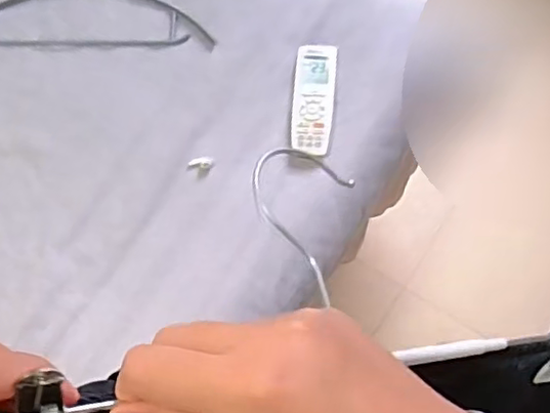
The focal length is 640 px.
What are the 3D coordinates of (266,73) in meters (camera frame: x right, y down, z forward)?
(-0.017, -0.176, 0.909)

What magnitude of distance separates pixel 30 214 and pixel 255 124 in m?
0.327

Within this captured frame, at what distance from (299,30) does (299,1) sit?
0.042m

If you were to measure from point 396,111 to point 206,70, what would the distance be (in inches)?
10.21

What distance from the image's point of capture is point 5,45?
0.923 metres

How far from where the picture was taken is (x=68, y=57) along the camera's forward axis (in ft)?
2.996

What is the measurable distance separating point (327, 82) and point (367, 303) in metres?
0.582

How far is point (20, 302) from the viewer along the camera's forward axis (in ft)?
2.600

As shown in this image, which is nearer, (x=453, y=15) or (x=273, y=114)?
(x=273, y=114)

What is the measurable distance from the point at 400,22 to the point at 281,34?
0.155 m

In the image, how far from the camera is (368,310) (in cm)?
134.3

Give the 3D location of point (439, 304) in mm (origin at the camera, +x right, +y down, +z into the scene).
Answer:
(300, 189, 1240)

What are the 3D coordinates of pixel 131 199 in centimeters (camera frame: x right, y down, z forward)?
(-19.3, -0.9, 84.6)

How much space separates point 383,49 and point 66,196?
46.3 cm

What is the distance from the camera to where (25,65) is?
2.995ft

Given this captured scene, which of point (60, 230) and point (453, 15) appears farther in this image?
point (453, 15)

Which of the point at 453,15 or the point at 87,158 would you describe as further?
the point at 453,15

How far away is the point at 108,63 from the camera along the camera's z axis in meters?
0.909

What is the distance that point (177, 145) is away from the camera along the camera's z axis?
869 mm

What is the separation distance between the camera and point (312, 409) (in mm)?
186

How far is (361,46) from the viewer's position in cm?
92.0
